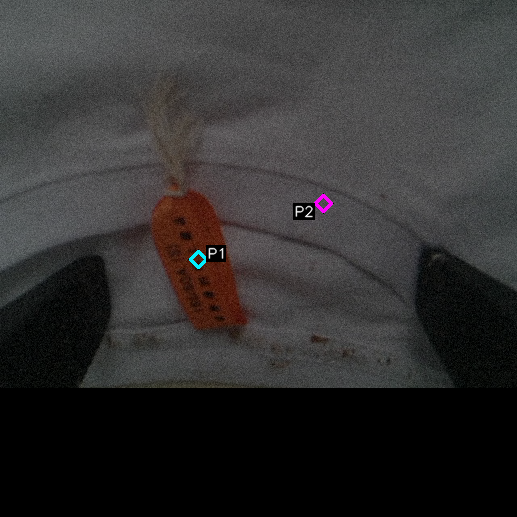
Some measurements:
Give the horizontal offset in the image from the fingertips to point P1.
18 mm to the left.
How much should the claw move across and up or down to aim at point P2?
17 mm to the right, 24 mm up.
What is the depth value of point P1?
109 mm.
